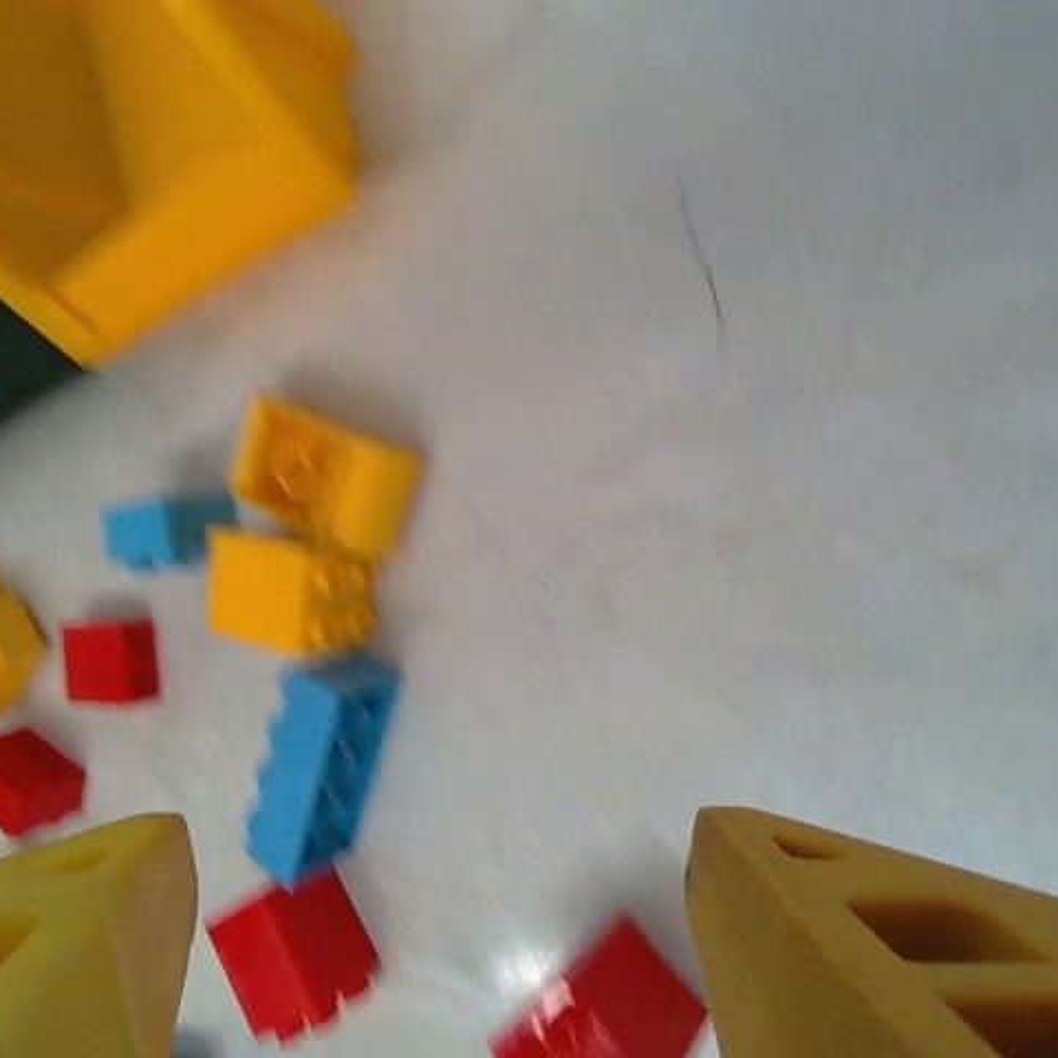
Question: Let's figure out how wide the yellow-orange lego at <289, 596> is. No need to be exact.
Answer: roughly 0.03 m

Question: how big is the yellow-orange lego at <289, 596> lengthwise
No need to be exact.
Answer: roughly 0.05 m

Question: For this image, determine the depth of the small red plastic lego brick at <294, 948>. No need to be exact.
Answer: roughly 0.26 m

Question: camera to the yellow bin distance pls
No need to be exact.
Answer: roughly 0.32 m

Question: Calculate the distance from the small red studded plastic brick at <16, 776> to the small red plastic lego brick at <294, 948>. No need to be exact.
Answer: roughly 0.15 m

